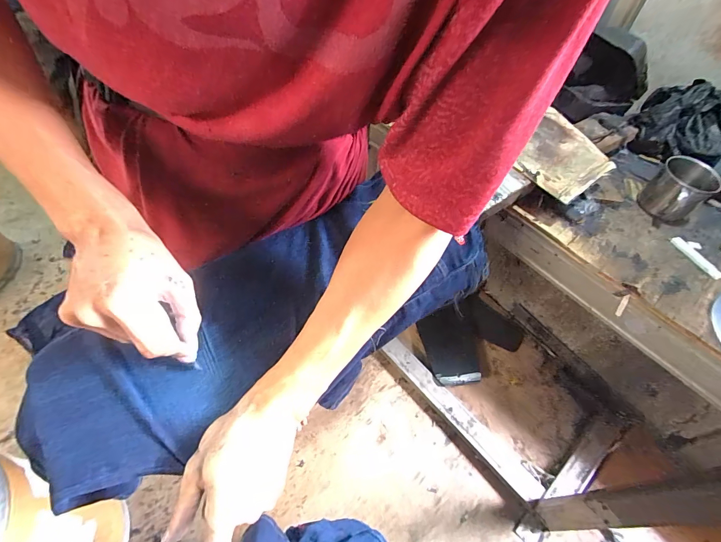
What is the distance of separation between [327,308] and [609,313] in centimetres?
44.4

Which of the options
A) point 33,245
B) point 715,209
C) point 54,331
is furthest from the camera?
point 33,245

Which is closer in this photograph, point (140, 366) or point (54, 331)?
point (140, 366)

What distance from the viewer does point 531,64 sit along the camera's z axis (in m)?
0.199

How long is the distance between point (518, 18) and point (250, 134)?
20.7 centimetres

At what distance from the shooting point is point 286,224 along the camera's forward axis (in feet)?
1.451

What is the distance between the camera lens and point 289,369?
1.072 ft

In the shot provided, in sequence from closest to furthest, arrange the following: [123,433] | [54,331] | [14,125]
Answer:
[14,125] → [123,433] → [54,331]

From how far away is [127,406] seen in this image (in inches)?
12.95

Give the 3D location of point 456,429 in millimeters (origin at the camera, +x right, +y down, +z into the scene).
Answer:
(300, 492, 1101)

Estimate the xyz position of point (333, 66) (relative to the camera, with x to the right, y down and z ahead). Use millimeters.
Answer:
(-17, -131, 232)

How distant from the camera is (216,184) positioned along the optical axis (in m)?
0.367

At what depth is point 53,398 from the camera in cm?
32.9

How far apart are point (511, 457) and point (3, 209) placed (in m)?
2.321

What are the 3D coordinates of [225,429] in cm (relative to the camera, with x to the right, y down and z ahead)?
(-11.8, 14.0, 31.7)

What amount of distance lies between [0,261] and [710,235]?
2143 mm

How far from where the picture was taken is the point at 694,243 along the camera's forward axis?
512mm

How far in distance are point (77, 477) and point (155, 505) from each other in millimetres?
928

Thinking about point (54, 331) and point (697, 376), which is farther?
point (54, 331)

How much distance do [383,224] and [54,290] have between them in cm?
167.5

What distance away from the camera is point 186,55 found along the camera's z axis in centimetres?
22.6

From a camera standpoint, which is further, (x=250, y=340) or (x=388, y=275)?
(x=250, y=340)

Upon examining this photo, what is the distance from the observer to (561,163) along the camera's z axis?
552 millimetres
